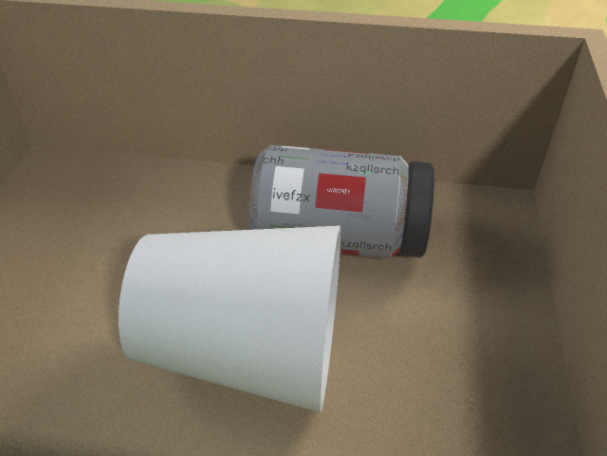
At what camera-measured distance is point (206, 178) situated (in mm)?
466

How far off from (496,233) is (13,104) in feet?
1.150

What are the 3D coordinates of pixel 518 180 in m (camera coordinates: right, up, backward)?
(0.151, 0.034, -0.452)

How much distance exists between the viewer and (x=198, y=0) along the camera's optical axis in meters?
0.674

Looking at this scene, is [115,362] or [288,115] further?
[288,115]

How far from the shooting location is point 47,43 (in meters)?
0.426

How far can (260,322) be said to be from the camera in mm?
281

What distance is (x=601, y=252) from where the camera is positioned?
0.316 m

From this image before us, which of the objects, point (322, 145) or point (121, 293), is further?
point (322, 145)

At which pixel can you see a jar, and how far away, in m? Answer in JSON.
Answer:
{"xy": [346, 198], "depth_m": 0.368}

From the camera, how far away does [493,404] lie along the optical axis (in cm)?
33.6

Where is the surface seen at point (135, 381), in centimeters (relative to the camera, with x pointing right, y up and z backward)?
(-9.0, -8.2, -34.6)

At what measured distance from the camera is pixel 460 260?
408 millimetres

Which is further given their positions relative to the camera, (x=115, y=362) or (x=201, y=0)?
(x=201, y=0)

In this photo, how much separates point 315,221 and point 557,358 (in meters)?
0.154

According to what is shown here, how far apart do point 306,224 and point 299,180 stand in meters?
0.026

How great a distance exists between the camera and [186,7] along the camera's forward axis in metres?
0.402
